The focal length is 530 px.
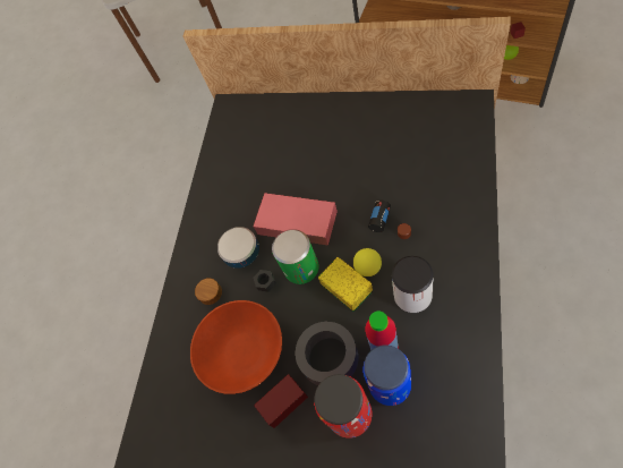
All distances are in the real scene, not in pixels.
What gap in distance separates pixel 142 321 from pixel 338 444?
130.7cm

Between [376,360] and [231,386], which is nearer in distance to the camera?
[376,360]

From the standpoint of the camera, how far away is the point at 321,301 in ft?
3.495

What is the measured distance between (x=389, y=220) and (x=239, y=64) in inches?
20.83

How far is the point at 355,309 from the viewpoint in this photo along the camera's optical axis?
40.91 inches

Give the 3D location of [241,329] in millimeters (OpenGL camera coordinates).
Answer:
(-139, -190, -1064)

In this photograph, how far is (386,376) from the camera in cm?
83.8

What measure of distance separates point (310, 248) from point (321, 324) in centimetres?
14.5

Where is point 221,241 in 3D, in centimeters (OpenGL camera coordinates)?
(-19.1, -1.7, -113.2)

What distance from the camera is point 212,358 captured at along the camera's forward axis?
1.041 meters

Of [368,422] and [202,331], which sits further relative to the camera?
[202,331]

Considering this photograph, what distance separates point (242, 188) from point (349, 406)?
0.598m

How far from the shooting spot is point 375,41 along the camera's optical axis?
45.47 inches

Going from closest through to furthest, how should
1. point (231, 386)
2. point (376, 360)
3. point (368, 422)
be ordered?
1. point (376, 360)
2. point (368, 422)
3. point (231, 386)

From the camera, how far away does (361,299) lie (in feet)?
3.391

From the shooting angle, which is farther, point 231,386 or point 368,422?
point 231,386

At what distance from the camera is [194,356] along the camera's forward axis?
101.9 cm

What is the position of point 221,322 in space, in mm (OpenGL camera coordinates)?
(-179, -176, -1063)

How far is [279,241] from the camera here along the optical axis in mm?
1020

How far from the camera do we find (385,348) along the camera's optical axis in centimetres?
85.9

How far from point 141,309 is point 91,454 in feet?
1.722

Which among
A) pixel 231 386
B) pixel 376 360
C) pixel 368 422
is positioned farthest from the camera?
pixel 231 386

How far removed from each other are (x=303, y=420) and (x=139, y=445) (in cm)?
31.1
